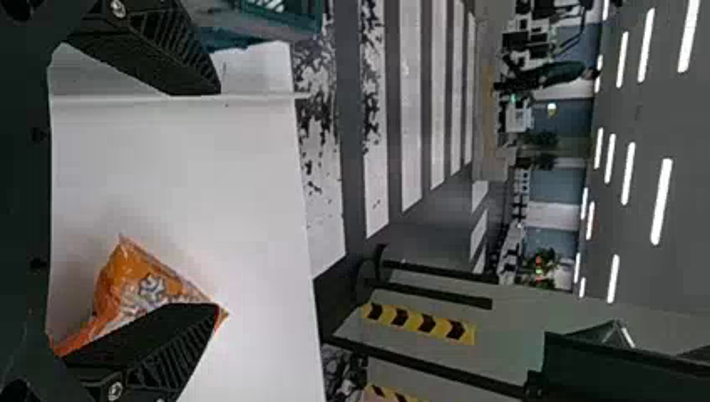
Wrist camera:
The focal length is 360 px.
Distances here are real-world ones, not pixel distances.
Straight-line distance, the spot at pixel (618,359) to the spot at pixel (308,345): 4.3 ft.
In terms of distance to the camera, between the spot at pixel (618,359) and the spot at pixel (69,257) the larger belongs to the spot at pixel (618,359).
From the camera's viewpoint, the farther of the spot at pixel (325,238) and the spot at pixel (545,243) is the spot at pixel (545,243).
